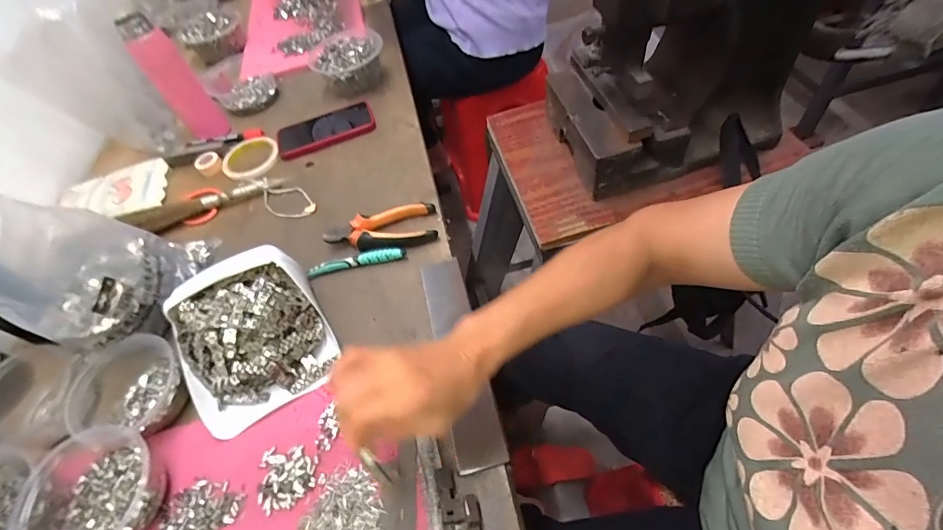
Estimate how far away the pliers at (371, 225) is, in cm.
58.6
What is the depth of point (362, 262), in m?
0.56
